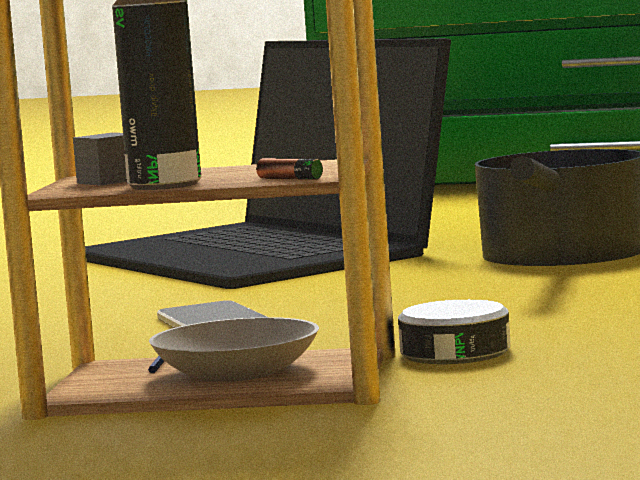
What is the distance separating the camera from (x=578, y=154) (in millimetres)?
2010

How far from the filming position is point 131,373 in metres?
1.460

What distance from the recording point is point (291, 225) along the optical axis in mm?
2191

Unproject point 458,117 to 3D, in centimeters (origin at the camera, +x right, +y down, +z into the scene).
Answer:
(17.9, -15.8, 248.9)

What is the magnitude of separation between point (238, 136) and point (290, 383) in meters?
2.255

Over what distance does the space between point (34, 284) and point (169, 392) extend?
0.408ft

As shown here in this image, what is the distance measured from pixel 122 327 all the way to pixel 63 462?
0.472 meters

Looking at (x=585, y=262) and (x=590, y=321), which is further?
(x=585, y=262)

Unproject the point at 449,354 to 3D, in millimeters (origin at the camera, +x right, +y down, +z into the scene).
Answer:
(97, 86, 1445)

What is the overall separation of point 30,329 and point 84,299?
0.155 meters

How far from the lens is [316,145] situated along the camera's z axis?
2162 mm

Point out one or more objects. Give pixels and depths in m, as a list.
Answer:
- can (157, 93): 1.341 m
- bowl (235, 338): 1.482 m

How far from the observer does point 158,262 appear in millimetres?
1996

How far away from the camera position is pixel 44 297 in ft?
6.229

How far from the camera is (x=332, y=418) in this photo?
1303 mm

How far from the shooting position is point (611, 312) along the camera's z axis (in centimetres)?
160.9

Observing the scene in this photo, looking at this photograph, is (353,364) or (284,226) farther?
(284,226)

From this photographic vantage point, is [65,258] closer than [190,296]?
Yes
